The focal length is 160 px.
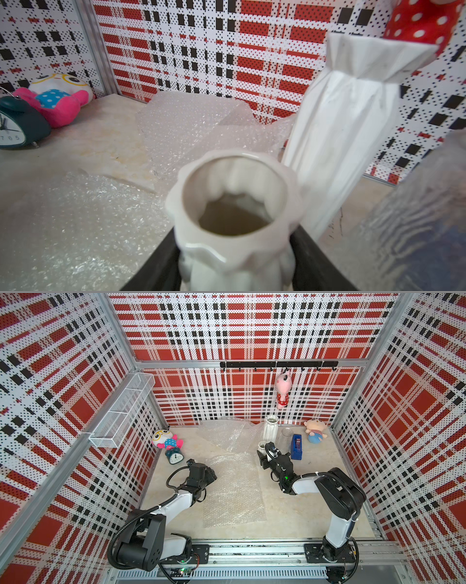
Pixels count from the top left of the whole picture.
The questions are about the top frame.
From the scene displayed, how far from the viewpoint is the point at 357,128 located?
0.130 meters

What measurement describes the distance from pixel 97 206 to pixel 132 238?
0.086m

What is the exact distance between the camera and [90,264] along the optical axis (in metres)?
0.197

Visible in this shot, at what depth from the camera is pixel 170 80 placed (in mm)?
521

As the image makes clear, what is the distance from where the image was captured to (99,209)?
252 mm

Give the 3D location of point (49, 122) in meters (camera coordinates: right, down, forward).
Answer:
(-0.435, -0.046, 0.383)

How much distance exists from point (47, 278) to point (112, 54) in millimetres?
606

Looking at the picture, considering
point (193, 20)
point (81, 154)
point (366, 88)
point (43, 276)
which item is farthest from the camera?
point (193, 20)

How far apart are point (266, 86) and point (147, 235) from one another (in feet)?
1.240

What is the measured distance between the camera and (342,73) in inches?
5.08

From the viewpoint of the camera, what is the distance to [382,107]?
0.395 ft

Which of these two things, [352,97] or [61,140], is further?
[61,140]

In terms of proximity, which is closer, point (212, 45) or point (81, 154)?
point (81, 154)

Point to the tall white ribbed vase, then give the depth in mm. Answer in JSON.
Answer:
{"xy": [345, 141], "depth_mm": 137}

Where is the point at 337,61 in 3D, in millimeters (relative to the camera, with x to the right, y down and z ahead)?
(83, -61, 130)

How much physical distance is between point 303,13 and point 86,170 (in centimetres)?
51.0

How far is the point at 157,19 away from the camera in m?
0.440

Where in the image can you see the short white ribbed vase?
[235, 199]

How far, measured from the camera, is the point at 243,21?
367mm
